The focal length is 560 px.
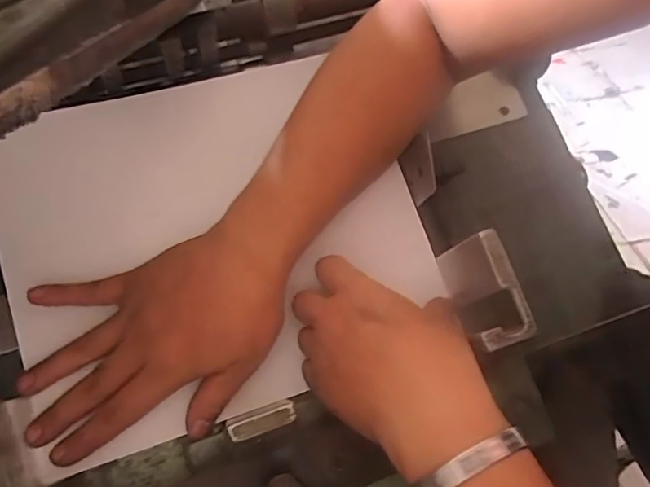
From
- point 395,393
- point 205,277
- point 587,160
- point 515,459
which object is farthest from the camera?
point 587,160

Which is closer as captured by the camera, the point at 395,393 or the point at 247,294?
the point at 395,393

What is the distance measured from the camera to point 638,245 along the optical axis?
4.056ft

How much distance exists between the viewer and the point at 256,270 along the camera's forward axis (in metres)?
0.354

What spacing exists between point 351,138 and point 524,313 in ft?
0.513

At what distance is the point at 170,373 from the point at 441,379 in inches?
6.60

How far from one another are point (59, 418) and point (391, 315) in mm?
221

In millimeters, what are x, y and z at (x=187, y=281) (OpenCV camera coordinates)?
(-87, 24, 350)

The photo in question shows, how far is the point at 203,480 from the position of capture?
337 mm

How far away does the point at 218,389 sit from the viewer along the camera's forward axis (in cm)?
36.5

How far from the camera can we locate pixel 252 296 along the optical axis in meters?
0.355

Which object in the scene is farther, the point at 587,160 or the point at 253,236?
the point at 587,160

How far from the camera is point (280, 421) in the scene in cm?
31.2

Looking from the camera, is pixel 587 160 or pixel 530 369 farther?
pixel 587 160

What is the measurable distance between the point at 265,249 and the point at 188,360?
0.085 metres

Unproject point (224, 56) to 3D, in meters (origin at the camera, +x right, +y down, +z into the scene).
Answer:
(-0.080, -0.149, 0.437)

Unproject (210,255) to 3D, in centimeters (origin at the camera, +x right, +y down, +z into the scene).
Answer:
(-7.4, 0.8, 35.8)

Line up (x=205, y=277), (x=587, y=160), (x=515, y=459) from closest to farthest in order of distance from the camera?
(x=515, y=459) < (x=205, y=277) < (x=587, y=160)

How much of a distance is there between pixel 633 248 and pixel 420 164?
100.8 centimetres

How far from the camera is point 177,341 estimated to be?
343 mm

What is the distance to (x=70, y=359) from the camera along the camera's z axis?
0.362m

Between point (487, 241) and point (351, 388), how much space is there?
12.7 centimetres

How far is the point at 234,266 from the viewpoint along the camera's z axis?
348 mm
